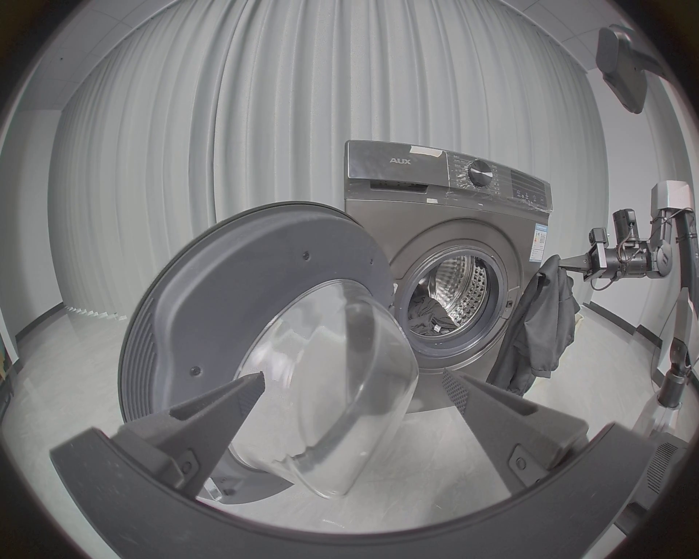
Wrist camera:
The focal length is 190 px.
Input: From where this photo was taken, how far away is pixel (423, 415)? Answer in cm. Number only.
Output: 58.7
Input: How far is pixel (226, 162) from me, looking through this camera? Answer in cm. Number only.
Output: 72.4
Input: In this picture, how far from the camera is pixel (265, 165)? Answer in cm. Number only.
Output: 75.6
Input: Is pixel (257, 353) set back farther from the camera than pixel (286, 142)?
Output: No
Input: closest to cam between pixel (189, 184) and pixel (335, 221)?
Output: pixel (335, 221)
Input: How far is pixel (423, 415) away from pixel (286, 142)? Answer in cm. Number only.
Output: 128.5
